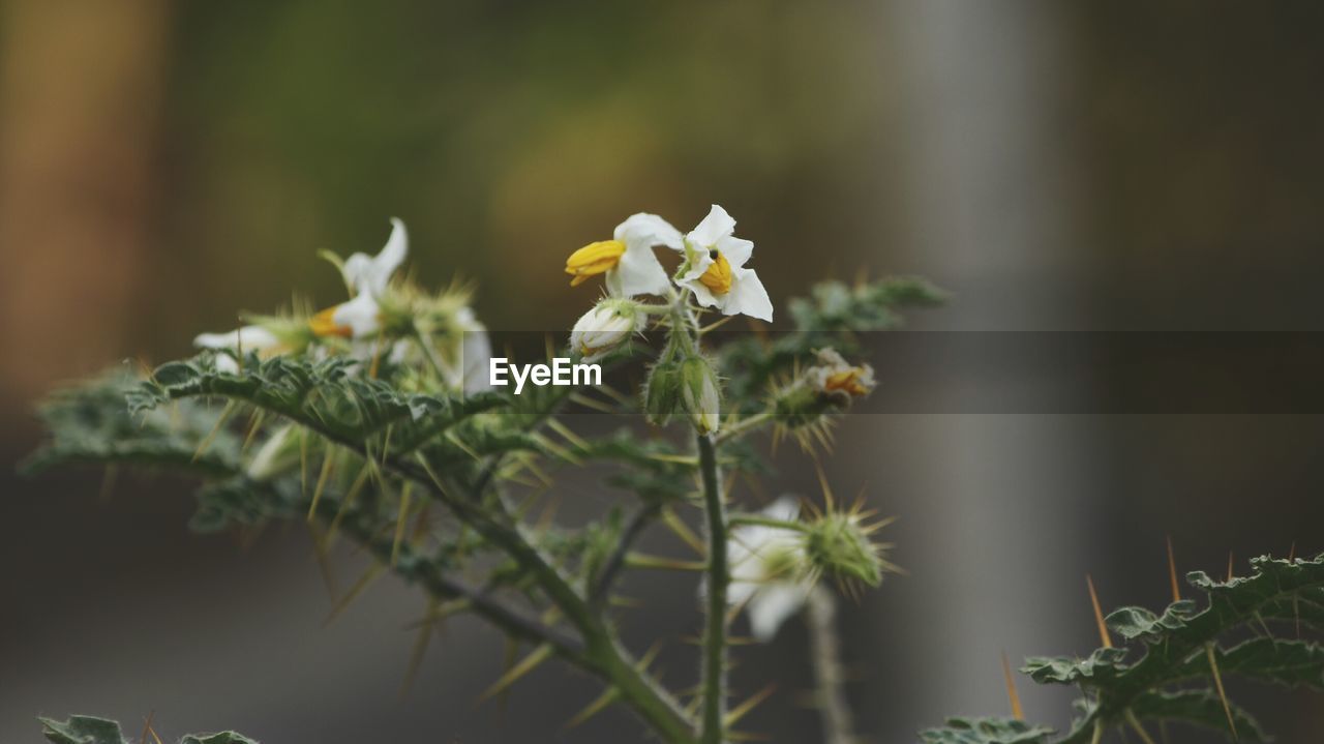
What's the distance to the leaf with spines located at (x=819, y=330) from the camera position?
35.9 cm.
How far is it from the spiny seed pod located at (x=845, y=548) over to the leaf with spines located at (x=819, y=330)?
5.5 cm.
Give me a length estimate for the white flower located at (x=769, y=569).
3.1 cm.
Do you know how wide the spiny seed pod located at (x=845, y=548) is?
1.7 cm.
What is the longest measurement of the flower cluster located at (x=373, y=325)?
5.7 cm.
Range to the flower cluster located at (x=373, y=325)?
34.3 cm.
